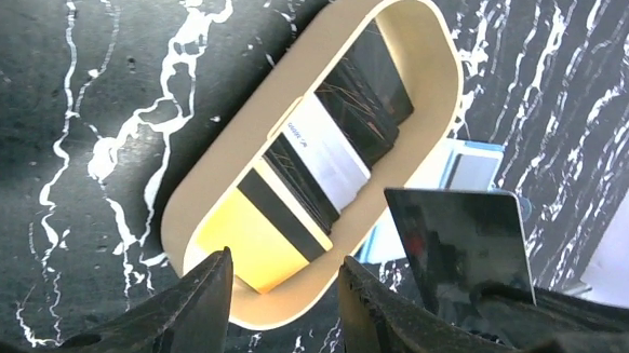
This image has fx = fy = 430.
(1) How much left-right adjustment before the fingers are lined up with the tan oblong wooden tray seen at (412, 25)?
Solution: 6.7 centimetres to the right.
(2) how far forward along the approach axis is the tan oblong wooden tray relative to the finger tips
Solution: 13.9 centimetres.
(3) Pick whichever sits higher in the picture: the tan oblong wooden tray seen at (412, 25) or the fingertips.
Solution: The tan oblong wooden tray seen at (412, 25).
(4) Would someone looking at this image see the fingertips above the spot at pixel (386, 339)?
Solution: Yes.
